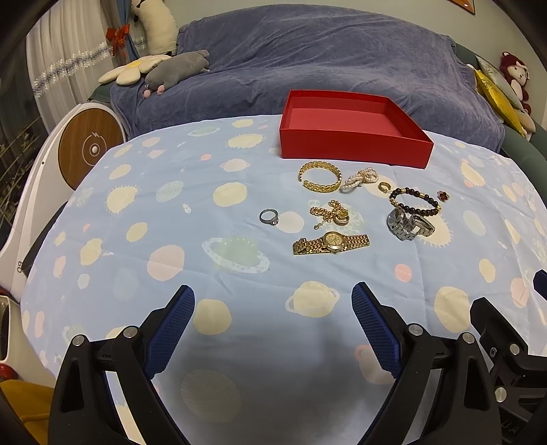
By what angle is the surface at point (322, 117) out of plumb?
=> 89°
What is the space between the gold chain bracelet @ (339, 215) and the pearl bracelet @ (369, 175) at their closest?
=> 0.016 meters
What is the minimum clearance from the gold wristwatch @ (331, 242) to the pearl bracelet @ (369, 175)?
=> 0.065 meters
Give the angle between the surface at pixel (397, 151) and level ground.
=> 89°
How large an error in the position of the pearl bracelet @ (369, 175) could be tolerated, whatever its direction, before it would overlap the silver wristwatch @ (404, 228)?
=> 0.053 meters
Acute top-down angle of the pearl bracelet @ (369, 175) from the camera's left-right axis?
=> 29°
